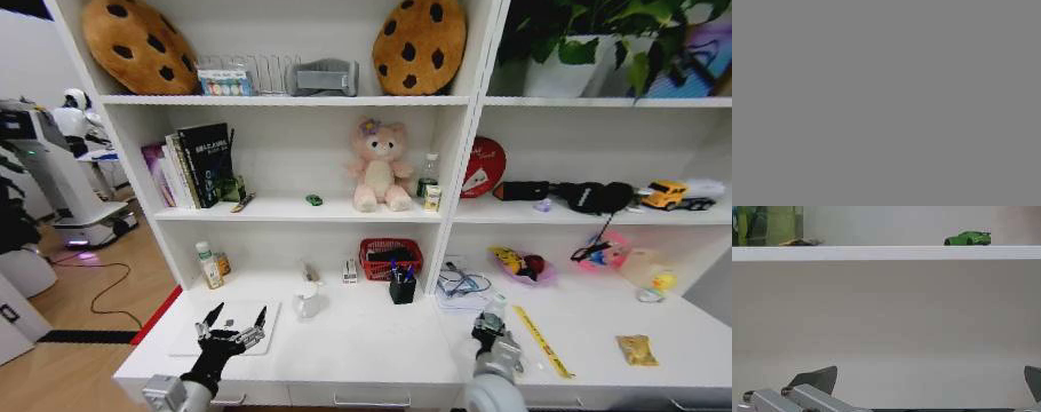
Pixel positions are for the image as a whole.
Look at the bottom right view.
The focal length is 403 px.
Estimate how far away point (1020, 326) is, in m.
0.80
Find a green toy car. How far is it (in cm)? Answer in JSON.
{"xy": [968, 238], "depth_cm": 62.5}
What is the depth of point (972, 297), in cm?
78.3
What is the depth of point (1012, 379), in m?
0.80
